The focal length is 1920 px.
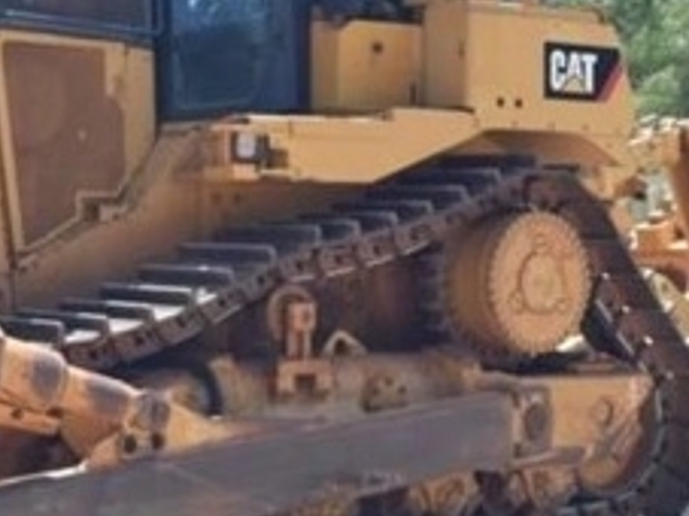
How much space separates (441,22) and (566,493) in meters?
2.26

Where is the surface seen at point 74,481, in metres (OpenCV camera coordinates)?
(-0.97, 0.81, 6.91)

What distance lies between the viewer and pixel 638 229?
429 inches

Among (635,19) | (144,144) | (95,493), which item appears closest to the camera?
(95,493)

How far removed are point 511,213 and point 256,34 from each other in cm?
139

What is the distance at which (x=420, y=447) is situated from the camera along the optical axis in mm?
8119

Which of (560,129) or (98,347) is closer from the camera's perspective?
(98,347)

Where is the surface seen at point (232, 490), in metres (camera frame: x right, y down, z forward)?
(-0.43, 0.89, 7.41)

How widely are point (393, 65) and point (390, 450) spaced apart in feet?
6.27

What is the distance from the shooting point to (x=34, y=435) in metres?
7.33

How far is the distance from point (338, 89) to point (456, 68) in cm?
60

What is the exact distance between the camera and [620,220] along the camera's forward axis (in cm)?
965

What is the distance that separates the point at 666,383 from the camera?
382 inches

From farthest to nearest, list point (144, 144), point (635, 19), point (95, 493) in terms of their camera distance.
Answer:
point (635, 19), point (144, 144), point (95, 493)

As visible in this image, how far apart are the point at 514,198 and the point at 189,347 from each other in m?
1.76

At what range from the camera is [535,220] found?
8706 millimetres

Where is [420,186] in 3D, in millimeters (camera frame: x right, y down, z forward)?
(332, -316, 8593)

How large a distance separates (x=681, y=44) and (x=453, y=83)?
4225 centimetres

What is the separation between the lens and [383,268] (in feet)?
28.6

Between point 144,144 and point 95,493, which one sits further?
point 144,144

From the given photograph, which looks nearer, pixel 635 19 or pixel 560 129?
pixel 560 129

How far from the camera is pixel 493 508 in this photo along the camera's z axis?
348 inches

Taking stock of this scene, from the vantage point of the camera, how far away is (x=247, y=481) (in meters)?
7.47
